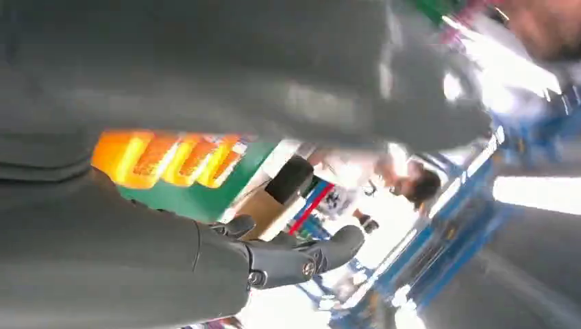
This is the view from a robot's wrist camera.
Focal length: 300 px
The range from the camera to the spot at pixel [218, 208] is 878 millimetres.
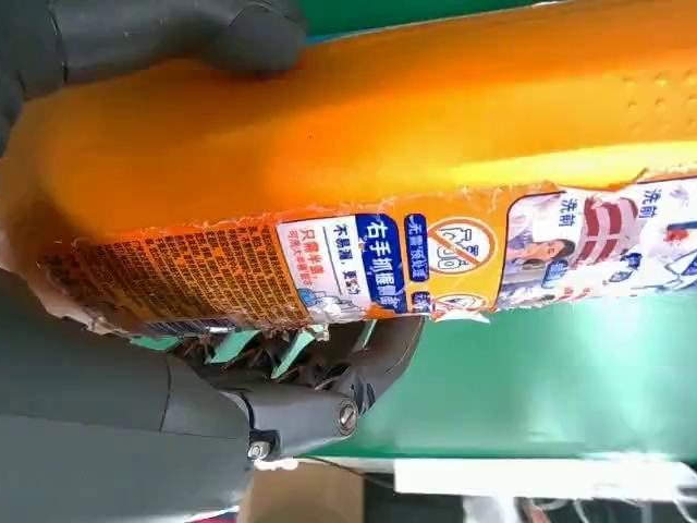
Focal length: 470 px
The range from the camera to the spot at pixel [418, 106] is 111 millimetres.
